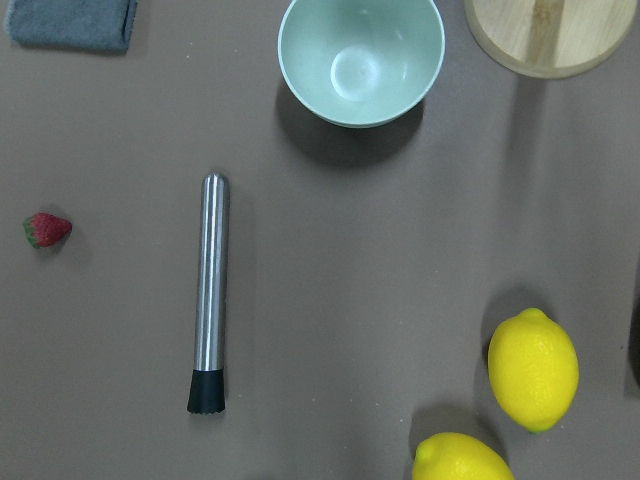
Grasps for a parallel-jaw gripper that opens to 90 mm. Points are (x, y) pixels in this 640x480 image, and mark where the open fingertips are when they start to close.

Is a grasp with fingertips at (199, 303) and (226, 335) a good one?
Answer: No

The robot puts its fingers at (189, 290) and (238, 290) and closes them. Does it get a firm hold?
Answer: Yes

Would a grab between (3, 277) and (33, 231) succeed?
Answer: No

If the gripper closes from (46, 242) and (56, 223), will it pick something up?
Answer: No

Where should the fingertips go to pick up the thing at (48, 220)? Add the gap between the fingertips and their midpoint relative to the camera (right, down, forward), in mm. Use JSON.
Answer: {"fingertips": [[48, 261], [59, 204]], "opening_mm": 54, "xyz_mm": [-249, -6, 431]}

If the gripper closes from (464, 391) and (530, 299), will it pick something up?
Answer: No

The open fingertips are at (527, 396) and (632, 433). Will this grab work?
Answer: No

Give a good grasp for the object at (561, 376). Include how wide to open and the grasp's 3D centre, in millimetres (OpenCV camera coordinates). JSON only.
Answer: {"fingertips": [[499, 417], [558, 319]], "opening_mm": 90, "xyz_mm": [164, 102, 364]}

